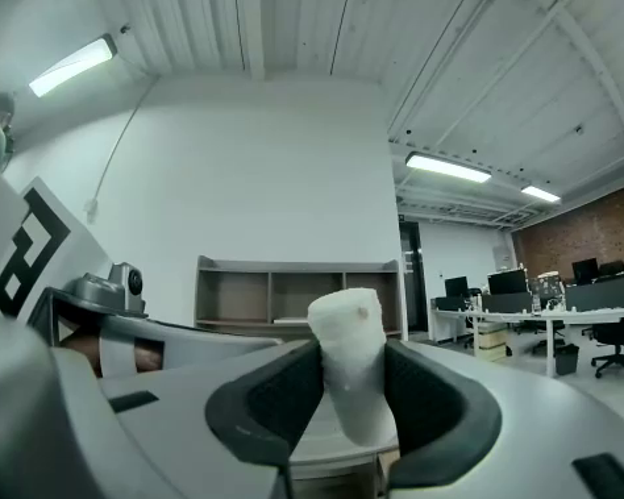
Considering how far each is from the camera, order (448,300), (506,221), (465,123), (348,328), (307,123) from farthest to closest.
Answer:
1. (506,221)
2. (448,300)
3. (465,123)
4. (307,123)
5. (348,328)

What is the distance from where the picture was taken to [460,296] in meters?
2.685

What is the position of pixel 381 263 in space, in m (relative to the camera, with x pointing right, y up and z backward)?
(0.352, -0.077, -0.979)

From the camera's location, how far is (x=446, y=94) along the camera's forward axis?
1.281m

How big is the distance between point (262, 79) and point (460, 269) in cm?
475.8

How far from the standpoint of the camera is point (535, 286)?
4.664ft

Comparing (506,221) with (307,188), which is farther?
(506,221)

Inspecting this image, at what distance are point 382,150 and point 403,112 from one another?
98.8cm

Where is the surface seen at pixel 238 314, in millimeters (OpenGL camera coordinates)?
(-343, -296, -907)

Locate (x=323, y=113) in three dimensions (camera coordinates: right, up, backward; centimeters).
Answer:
(4.4, 91.4, -118.9)

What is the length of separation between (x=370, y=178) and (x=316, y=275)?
646 millimetres

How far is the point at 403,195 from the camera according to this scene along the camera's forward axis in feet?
9.607

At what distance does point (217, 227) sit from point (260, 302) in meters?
0.431

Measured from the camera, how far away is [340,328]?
0.084 m

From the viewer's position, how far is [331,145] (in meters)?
1.129

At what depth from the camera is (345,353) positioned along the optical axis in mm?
83

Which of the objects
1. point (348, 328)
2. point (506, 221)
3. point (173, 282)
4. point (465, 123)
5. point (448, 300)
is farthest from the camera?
point (506, 221)

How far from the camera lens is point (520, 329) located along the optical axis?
9.012 feet

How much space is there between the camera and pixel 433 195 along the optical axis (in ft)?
9.359

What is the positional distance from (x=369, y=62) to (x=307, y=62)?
500 mm

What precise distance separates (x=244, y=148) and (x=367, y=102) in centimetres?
96.9

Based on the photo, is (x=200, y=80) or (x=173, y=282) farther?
(x=200, y=80)

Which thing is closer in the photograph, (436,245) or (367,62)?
(367,62)
